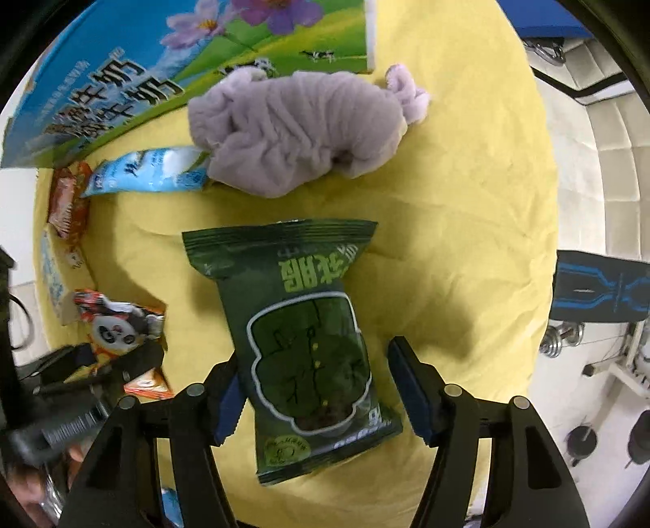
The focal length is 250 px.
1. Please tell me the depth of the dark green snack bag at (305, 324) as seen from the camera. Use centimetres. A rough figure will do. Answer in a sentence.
The dark green snack bag at (305, 324) sits 8 centimetres from the camera.
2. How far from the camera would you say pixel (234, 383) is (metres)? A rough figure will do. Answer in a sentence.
The camera is separated from pixel (234, 383) by 0.07 metres.
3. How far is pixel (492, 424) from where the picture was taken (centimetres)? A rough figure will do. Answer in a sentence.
From where the picture was taken, pixel (492, 424) is about 6 centimetres away.
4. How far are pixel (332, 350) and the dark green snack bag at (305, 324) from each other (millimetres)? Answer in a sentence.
The segment joining pixel (332, 350) and the dark green snack bag at (305, 324) has a length of 13 millimetres.
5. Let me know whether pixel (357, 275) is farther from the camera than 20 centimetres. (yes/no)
No
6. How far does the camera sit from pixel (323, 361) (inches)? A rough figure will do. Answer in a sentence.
The depth of pixel (323, 361) is 3 inches.
